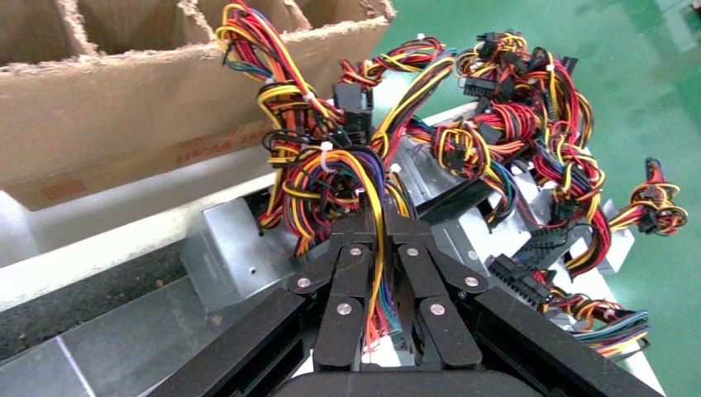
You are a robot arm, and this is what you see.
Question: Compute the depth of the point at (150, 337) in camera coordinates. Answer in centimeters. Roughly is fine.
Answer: 32cm

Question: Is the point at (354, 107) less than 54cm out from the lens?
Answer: yes

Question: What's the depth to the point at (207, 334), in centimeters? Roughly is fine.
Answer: 34cm

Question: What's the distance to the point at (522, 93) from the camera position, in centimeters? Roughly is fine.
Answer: 35cm

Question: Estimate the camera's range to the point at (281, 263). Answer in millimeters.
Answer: 249mm

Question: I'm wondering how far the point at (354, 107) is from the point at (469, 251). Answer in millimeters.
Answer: 174mm

